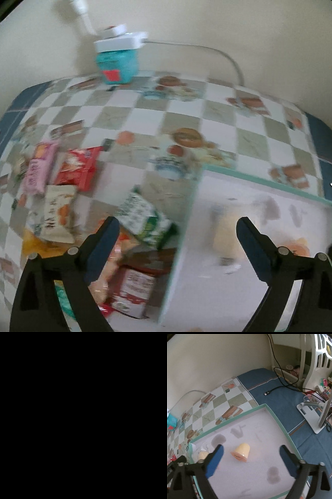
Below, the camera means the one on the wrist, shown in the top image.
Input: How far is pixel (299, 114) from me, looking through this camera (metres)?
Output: 0.282 m
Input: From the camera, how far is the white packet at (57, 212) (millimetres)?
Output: 178 mm
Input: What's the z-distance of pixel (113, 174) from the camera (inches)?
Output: 8.8 in
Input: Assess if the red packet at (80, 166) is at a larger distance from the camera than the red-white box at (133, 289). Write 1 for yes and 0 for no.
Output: 1
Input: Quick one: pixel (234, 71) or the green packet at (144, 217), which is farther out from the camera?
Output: pixel (234, 71)
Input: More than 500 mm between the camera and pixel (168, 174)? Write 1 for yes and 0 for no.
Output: 0
